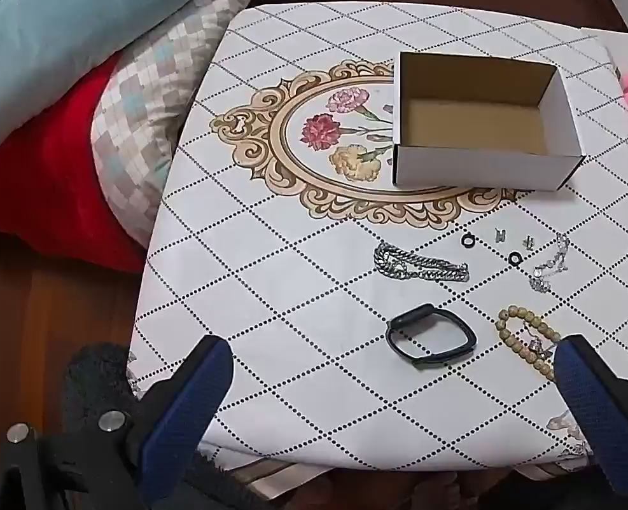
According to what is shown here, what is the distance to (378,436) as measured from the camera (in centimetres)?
30.6

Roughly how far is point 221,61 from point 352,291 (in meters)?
0.352

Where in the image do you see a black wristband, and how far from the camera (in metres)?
(431, 334), 0.325 metres

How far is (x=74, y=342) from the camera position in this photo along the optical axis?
84.6 centimetres

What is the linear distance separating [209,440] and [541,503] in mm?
357

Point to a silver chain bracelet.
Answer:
(421, 267)

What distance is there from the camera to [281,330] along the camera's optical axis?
1.142 ft

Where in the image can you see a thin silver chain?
(553, 264)

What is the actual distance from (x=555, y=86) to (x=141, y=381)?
52.2 centimetres

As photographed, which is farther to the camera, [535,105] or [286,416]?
[535,105]

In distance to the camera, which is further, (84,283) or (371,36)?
(84,283)

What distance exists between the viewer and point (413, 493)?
0.617 m

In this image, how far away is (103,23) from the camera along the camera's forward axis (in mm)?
387

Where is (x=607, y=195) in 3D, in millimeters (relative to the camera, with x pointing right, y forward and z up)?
(313, 330, 60)

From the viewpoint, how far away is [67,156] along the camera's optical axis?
1.410ft

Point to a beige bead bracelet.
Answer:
(528, 342)

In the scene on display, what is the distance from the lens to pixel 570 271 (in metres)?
0.317

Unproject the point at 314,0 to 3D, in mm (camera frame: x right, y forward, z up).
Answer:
(-35, 1109, 843)

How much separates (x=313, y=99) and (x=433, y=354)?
30.3 centimetres

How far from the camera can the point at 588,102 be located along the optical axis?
368 millimetres

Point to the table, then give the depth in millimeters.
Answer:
[273, 301], 357 millimeters

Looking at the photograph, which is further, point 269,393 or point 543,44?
point 543,44
